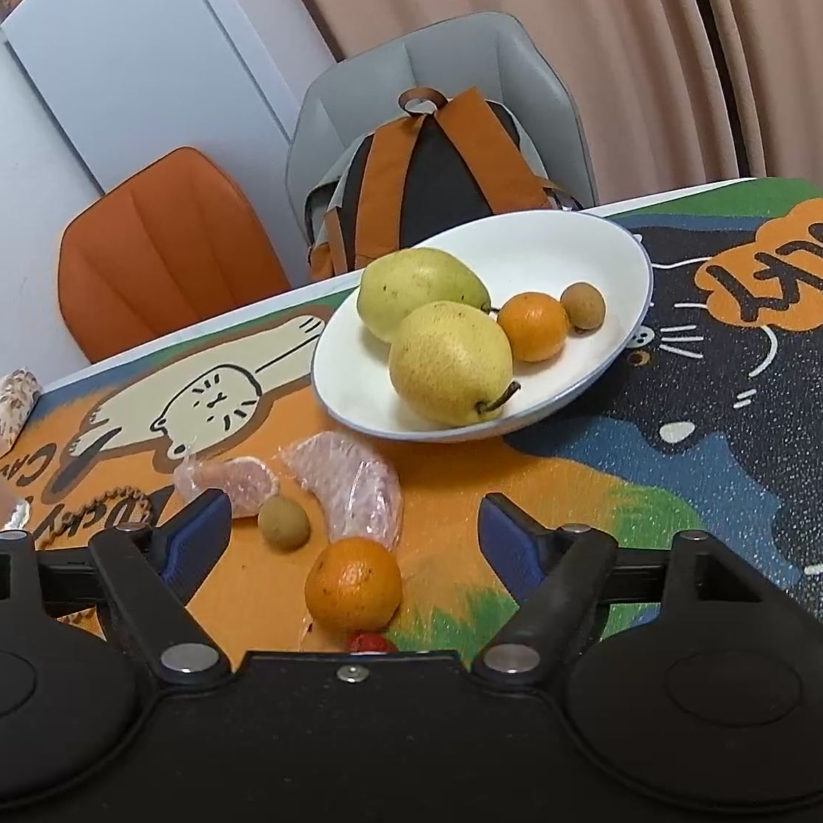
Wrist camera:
- Before I do anything, I need to know how wide the round orange mandarin near (352, 581) is. In millimeters, please.
= 41
- Please report the distance between the lens and the round orange mandarin near (352, 581). In millimeters, please.
= 206
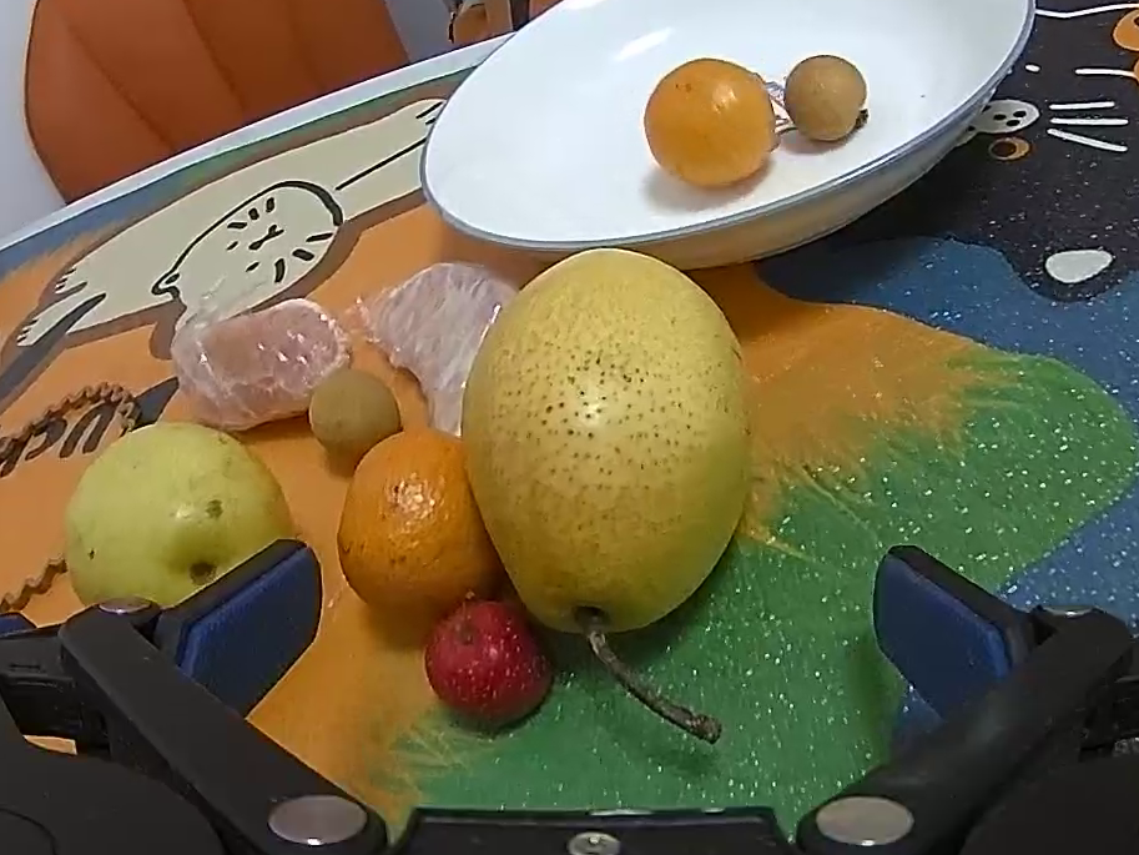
- Before I do anything, I need to know how wide the brown longan near (822, 96) is. In millimeters, please.
= 26
- Please report the distance between the lens and the brown longan near (822, 96). In millimeters, please.
= 269
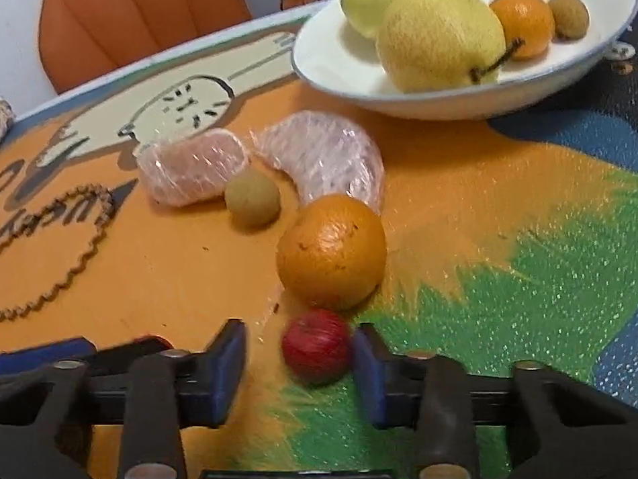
- Before I do anything, I need to know how wide the brown round fruit near (252, 198) is. In millimeters, please.
= 28
- Please report the distance between the lens and the small red fruit near (317, 345). In millimeters, please.
= 161
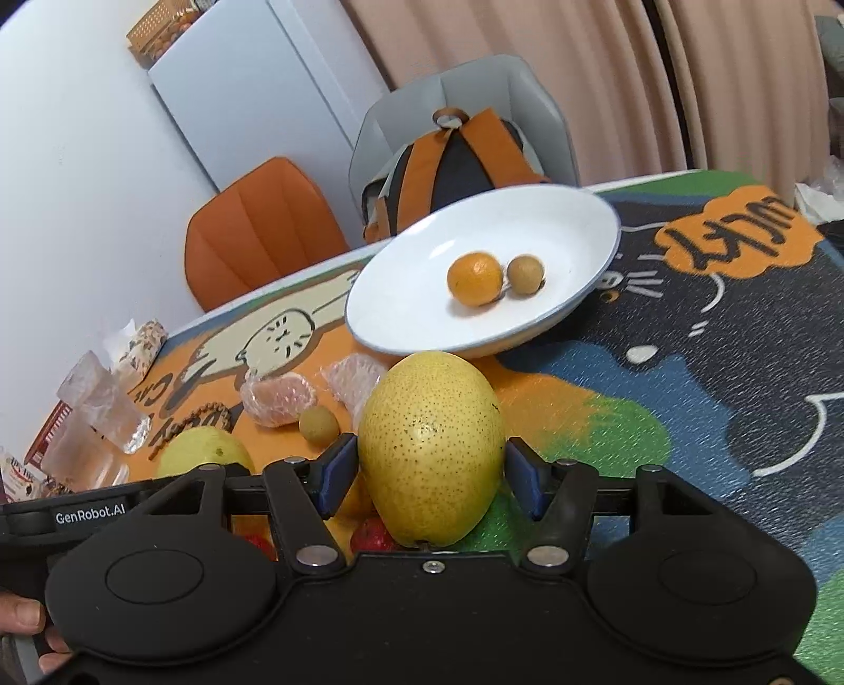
- Before I do anything, I need to know how wide the small brown fruit near (525, 274) is. In millimeters, please.
= 25
- Please report the distance between the lens and the mandarin near (475, 278). In millimeters, please.
= 257
